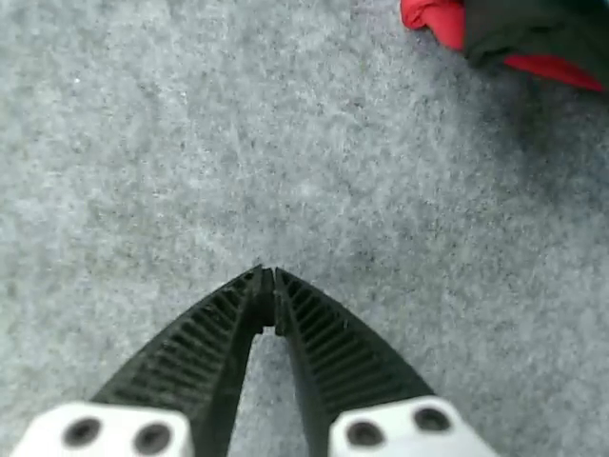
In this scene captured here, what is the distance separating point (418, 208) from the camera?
0.462ft

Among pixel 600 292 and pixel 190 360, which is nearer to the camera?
pixel 190 360

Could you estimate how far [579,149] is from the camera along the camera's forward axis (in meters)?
0.145

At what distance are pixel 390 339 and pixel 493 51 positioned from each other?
0.093 meters

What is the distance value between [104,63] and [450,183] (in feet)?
0.386

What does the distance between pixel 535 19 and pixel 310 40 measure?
2.54 inches

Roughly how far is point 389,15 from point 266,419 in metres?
0.136

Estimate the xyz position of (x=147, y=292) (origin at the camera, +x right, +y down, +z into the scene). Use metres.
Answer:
(-0.047, 0.022, 0.136)

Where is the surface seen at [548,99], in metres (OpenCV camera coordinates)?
(0.083, -0.041, 0.145)

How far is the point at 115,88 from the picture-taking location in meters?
0.138

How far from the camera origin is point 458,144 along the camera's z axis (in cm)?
14.2

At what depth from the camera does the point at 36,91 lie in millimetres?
136

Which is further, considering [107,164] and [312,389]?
[107,164]

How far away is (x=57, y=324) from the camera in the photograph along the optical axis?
0.134m

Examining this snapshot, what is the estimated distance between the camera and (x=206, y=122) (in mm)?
139

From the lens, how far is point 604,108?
5.76 inches

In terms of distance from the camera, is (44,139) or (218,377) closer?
(218,377)

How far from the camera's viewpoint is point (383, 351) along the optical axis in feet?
0.317

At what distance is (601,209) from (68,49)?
0.182 m

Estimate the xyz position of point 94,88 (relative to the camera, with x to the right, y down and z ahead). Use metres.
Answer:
(-0.065, -0.043, 0.137)

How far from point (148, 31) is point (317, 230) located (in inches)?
3.28
